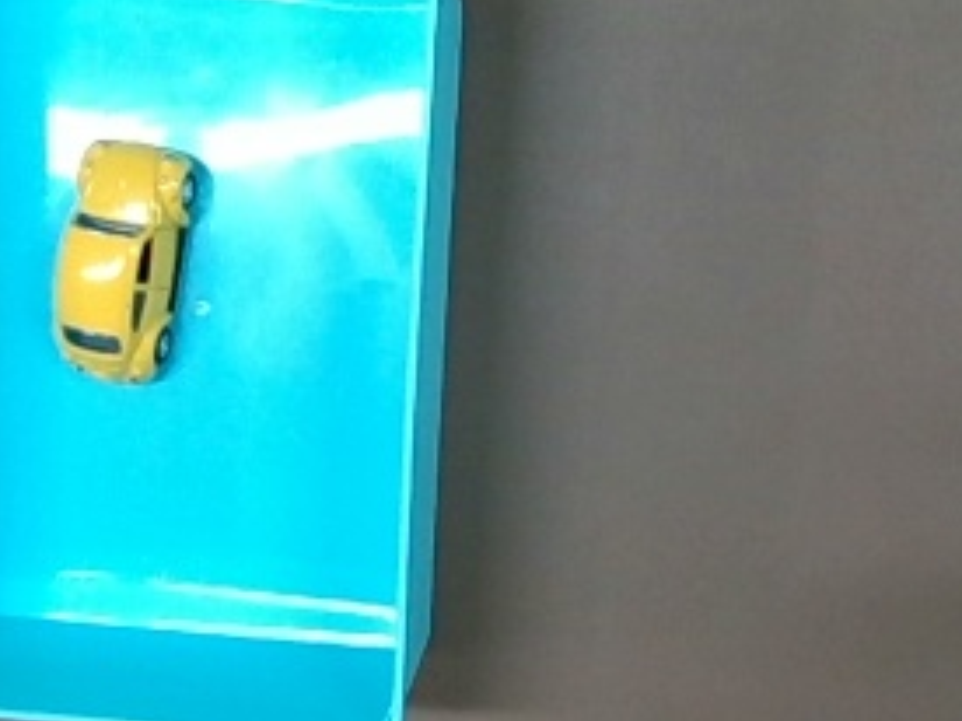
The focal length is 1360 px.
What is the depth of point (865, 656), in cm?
63.1
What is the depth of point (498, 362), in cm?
61.4
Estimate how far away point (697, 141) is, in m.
0.595
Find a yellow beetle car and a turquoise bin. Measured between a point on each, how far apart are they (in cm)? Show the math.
Yellow beetle car: pixel (124, 236), depth ≈ 57.6 cm
Turquoise bin: pixel (187, 551), depth ≈ 63.3 cm
Offset in the image plane ≈ 13.8 cm
Depth offset = 63.3 − 57.6 = 5.7 cm
Total distance = √(offset in the image plane² + depth offset²) = √(13.8² + 5.7²) = 14.9 cm
